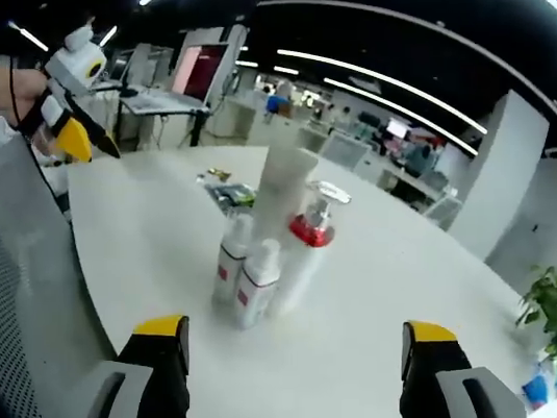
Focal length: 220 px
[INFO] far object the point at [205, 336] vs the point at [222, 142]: The point at [222, 142]
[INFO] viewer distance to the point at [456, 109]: 129.5 inches
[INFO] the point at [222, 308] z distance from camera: 9.3 inches
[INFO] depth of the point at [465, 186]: 90.7 inches
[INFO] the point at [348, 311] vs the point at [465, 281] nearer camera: The point at [348, 311]
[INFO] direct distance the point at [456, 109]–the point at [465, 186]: 96.1 inches
